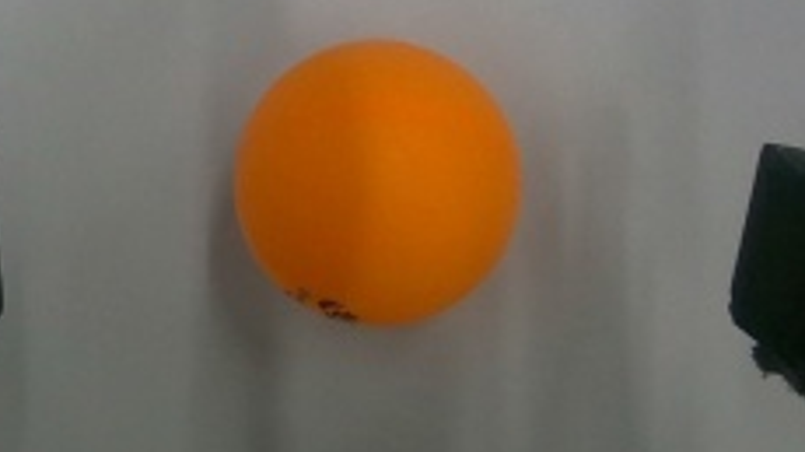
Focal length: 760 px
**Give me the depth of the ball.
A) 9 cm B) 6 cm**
A

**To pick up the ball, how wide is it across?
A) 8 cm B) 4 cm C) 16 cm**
B

